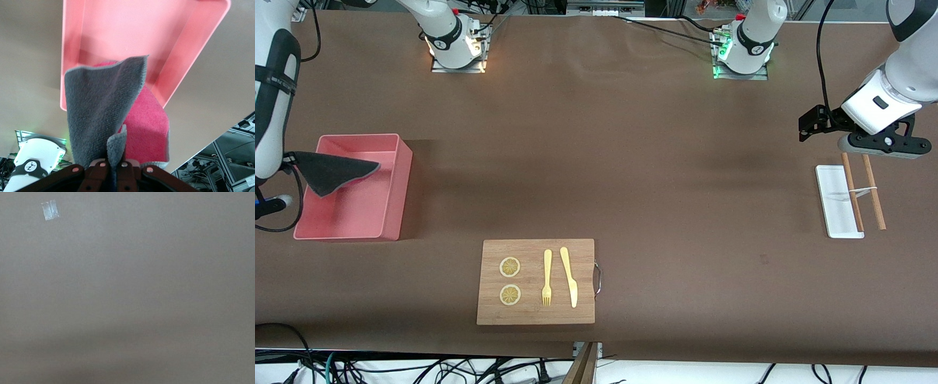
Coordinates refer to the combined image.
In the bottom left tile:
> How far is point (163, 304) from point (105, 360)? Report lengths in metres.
0.148
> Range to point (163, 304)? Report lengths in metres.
0.556
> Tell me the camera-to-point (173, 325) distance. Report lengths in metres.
0.561
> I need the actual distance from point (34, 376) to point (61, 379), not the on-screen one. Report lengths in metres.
0.050
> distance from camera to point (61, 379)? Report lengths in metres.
0.541
